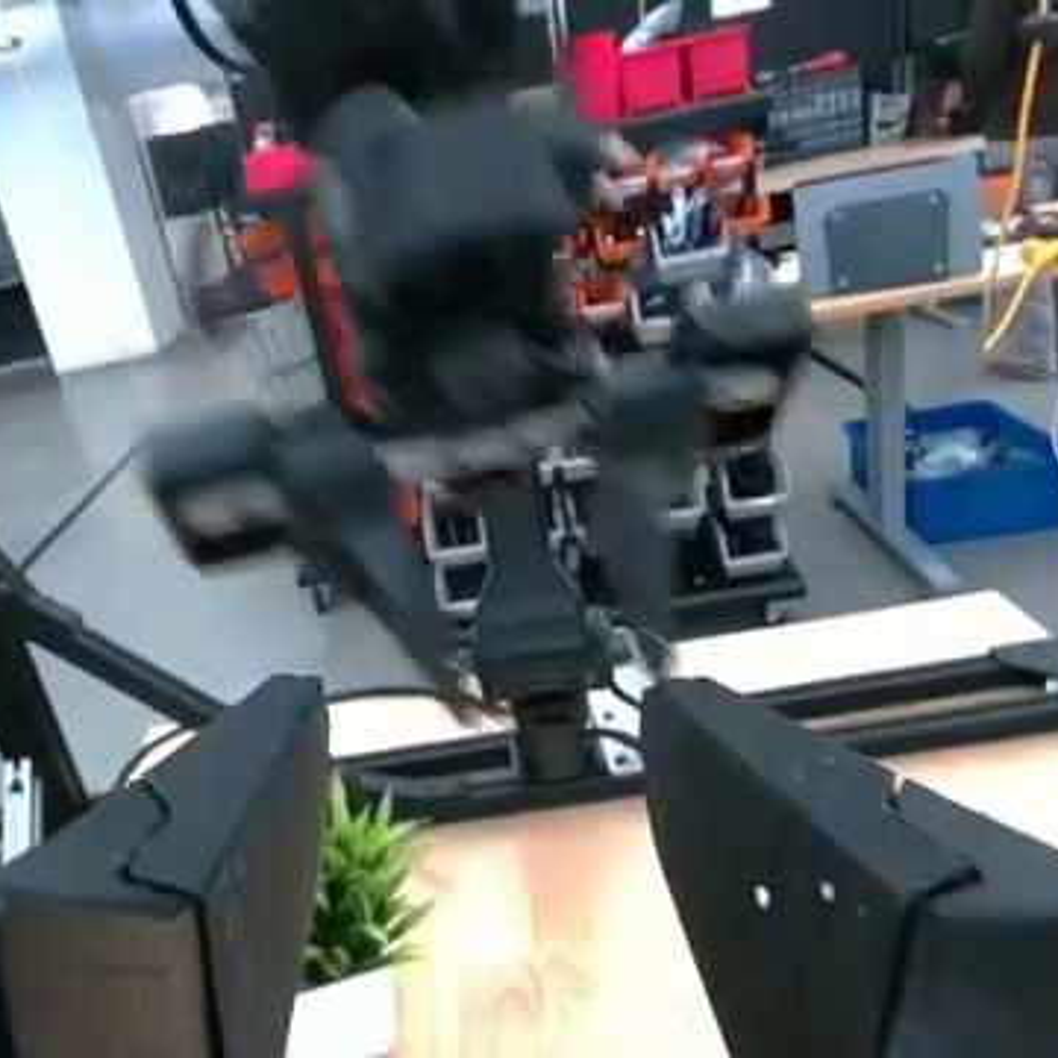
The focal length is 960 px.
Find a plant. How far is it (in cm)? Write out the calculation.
Location: (365, 921)
Edges: (361, 972), (385, 797)
Size in the image = √((385 - 361)² + (972 - 797)²) = 177 px
Physical size ≈ 8.9 cm
Distance = focal length × physical size / size in the image = 960 × 8.9 / 177 = 48.3 cm
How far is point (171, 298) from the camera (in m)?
5.24
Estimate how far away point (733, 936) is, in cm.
8.3
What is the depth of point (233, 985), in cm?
6.5
